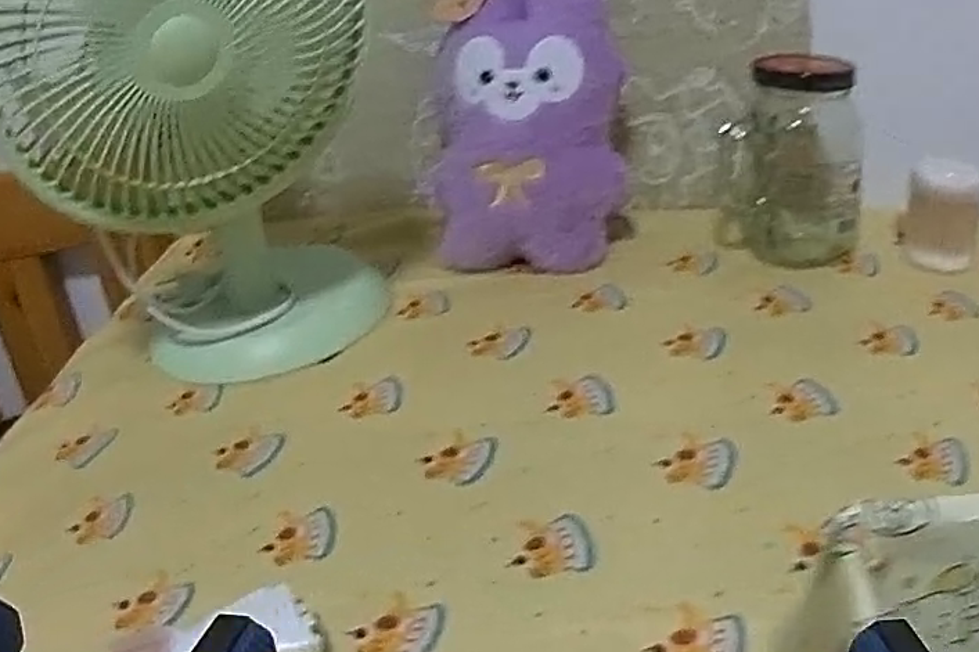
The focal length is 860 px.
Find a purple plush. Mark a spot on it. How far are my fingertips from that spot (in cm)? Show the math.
Where the fingertips would meet: pixel (566, 638), depth ~ 12.9 cm
Purple plush: pixel (526, 134), depth ~ 55.3 cm
Ahead = object depth - fingertip depth = 55.3 - 12.9 = 42.4 cm
Right of the fingertips ~ -2.3 cm
Down from the fingertips ~ -21.6 cm
Distance = sqrt(ahead**2 + right**2 + down**2) = sqrt(42.4**2 + (-2.3)**2 + (-21.6)**2) = 47.6 cm
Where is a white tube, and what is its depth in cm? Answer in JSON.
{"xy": [299, 630], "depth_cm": 30.5}
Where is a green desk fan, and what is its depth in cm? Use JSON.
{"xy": [180, 65], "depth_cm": 35.8}
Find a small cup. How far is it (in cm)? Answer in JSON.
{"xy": [942, 204], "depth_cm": 54.3}
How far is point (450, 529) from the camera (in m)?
0.376
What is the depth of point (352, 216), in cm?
69.6
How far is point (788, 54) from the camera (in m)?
0.559
